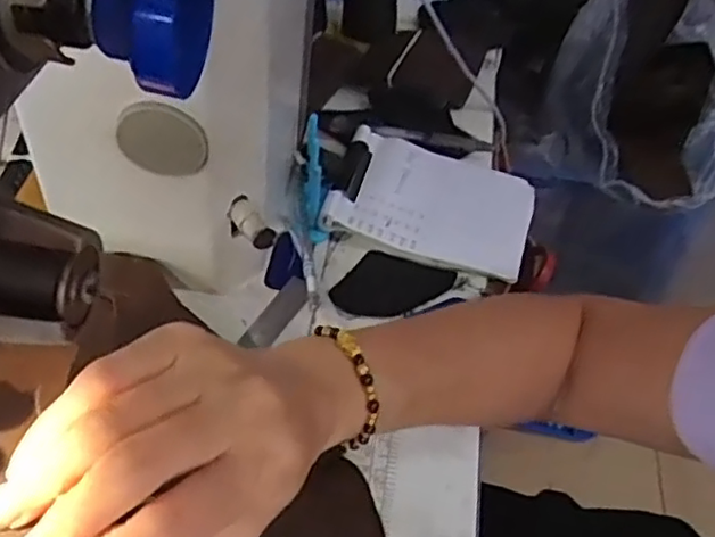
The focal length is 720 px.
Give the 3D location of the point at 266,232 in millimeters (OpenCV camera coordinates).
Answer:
(-53, -21, 420)

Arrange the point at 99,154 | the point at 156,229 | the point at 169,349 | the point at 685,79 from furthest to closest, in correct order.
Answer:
the point at 685,79
the point at 156,229
the point at 99,154
the point at 169,349

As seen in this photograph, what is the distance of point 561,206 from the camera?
813mm

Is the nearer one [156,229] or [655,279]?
[156,229]

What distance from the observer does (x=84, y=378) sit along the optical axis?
211 millimetres

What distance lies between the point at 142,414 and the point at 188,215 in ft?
0.80

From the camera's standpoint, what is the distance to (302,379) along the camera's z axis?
0.907 ft

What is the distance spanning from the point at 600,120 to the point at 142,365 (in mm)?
581

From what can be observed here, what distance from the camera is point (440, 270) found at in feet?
1.63

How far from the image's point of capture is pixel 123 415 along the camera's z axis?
7.81 inches

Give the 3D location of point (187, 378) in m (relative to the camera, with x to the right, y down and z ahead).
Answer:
(-0.052, 0.033, 0.219)

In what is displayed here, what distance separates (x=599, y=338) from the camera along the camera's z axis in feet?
1.24

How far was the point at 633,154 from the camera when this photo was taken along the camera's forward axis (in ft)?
2.74

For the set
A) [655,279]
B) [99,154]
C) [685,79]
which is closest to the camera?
[99,154]

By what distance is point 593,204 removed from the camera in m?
0.80

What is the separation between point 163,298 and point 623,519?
1.331ft

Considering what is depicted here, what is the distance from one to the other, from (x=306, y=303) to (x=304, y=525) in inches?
5.89

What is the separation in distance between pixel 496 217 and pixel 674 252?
400mm

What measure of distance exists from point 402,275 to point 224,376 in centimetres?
28.6

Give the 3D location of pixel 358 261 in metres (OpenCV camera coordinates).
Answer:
(0.000, -0.005, 0.515)

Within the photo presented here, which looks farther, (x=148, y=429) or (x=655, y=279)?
(x=655, y=279)

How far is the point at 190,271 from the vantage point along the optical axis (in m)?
0.47
